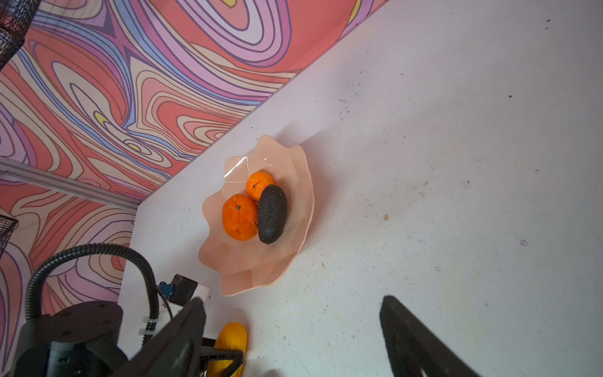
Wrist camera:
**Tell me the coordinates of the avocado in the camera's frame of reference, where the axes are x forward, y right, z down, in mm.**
(344, -28, 19)

